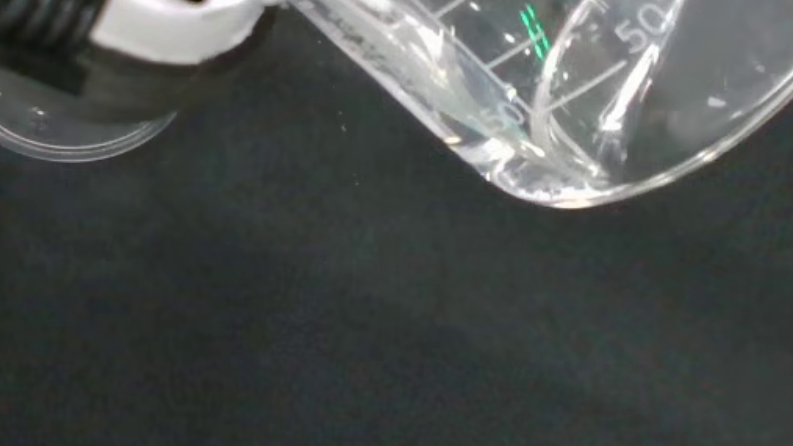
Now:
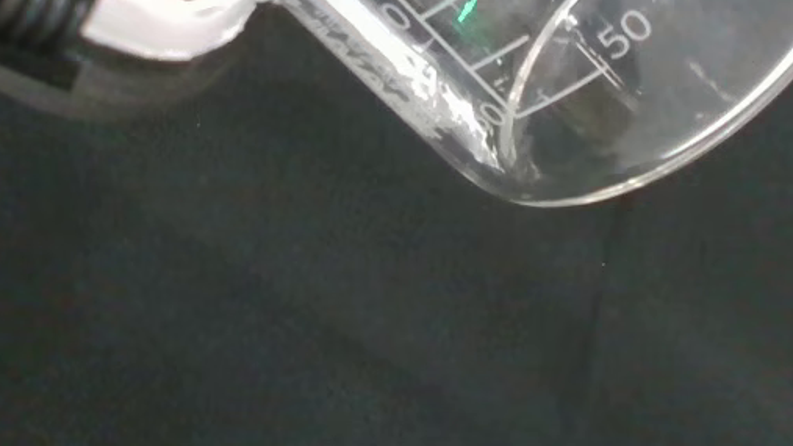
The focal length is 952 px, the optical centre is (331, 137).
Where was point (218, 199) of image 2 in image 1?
[389, 254]
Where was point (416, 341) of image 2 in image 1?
[649, 380]
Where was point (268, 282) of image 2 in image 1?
[459, 333]
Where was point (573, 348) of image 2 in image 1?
out of view
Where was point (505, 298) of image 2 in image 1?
[752, 319]
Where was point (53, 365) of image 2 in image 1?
[246, 443]
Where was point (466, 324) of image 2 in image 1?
[708, 355]
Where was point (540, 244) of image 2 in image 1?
[783, 254]
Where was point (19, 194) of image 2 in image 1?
[189, 277]
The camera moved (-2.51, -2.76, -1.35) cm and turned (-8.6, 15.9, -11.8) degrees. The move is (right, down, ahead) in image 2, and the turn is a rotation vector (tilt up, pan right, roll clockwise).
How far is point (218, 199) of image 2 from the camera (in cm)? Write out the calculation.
Same point in image 1: (389, 254)
Lens distortion: small
With the camera's turn undone = (389, 254) rotated by (8.6, -15.9, 11.8) degrees = (112, 94)
Parallax in x = 112 − 218 = -106 px
Pixels from centre = 112 − 331 = -219 px
Depth = (focal length × move right − pixels from centre × move ahead) / parallax = (952 × (-2.51) − (-219) × (-1.35)) / (-106) = (-2389.52 − 295.65) / (-106) = -2685.17 / (-106) = 25.3 cm
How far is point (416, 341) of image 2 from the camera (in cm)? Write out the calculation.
Same point in image 1: (649, 380)
Lens distortion: small
With the camera's turn undone = (649, 380) rotated by (8.6, -15.9, 11.8) degrees = (333, 254)
Parallax in y = 254 − 341 = -87 px
Pixels from centre = 254 − 137 = 117 px
Depth = (focal length × move down − pixels from centre × move ahead) / parallax = (952 × (-2.76) − 117 × (-1.35)) / (-87) = (-2627.52 − (-157.95)) / (-87) = -2469.57 / (-87) = 28.4 cm
